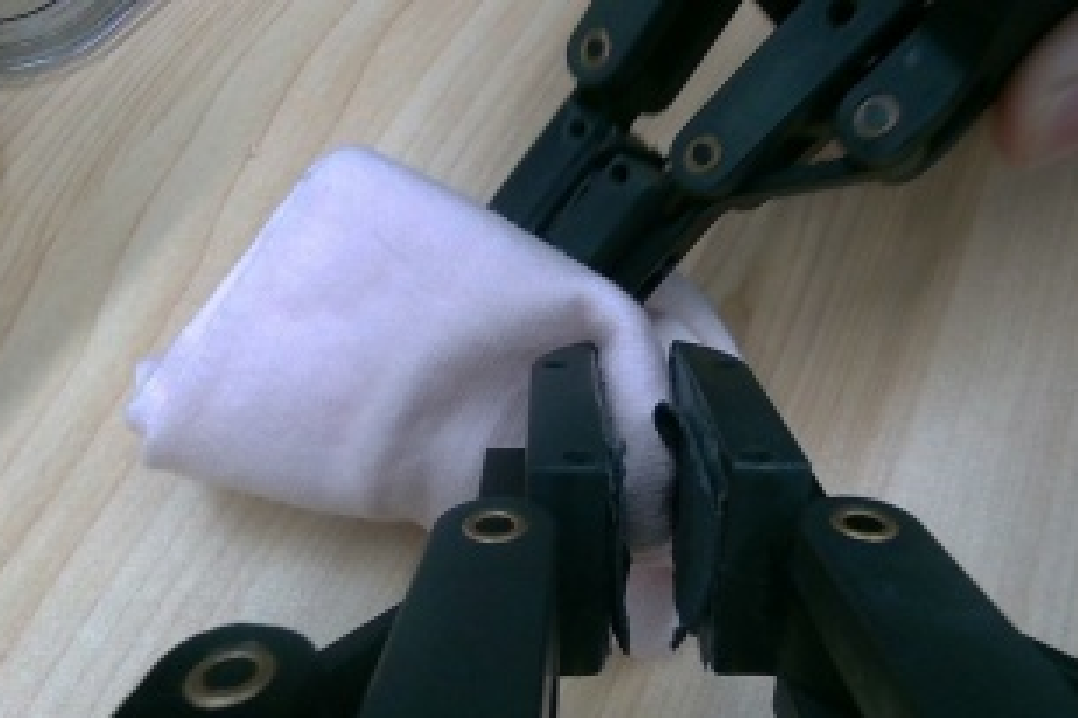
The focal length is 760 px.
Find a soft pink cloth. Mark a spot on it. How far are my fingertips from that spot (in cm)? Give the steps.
Where the fingertips would meet: pixel (645, 433), depth ≈ 11.2 cm
Soft pink cloth: pixel (334, 394), depth ≈ 11.0 cm
Forward = object depth - fingertip depth = 11.0 - 11.2 = -0.2 cm
Right of the fingertips ≈ -4.5 cm
Down from the fingertips ≈ -0.6 cm
Distance = √(forward² + right² + down²) = √((-0.2)² + (-4.5)² + (-0.6)²) = 4.5 cm
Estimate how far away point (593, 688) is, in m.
0.12
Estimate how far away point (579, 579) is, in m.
0.07
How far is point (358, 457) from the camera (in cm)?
10.9
